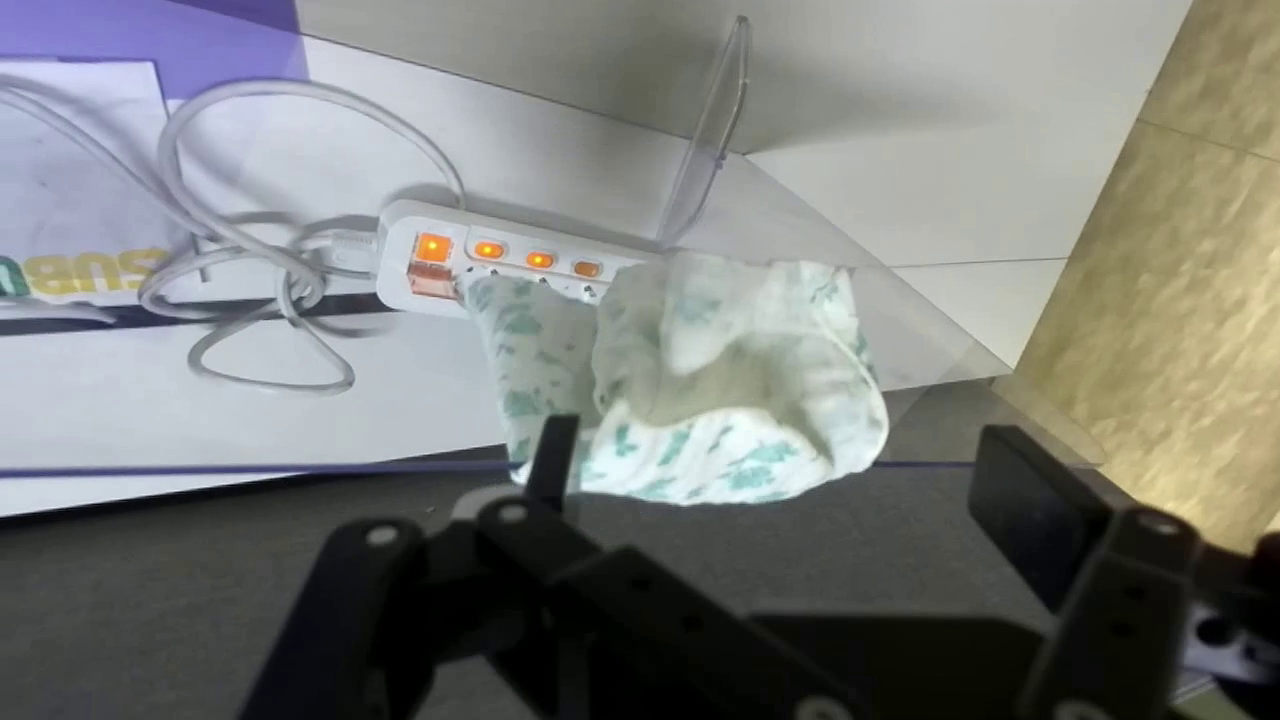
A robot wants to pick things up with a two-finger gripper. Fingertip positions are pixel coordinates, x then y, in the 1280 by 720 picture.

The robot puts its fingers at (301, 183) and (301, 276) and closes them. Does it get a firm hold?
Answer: No

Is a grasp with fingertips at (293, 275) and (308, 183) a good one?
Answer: No

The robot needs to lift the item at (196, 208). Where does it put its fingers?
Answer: [[224, 181], [229, 267]]

